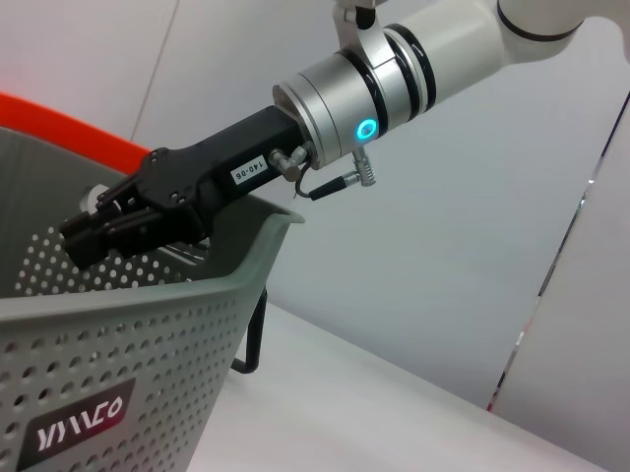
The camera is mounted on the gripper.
(1) How far is the spot at x=283, y=383 from me, looking through this camera (cm)?
Solution: 62.2 centimetres
(2) How far is the spot at x=567, y=234 from me, looking through this camera (cm)?
Solution: 83.3 centimetres
(3) How far is the spot at x=280, y=26 from me, looking through this camera (cm)?
Solution: 71.8 centimetres
(4) How far is the spot at x=503, y=208 from me, looking through this camera (cm)?
Solution: 84.8 centimetres
(5) How far is the spot at x=232, y=454 from me, looking through this camera (cm)?
Solution: 44.7 centimetres
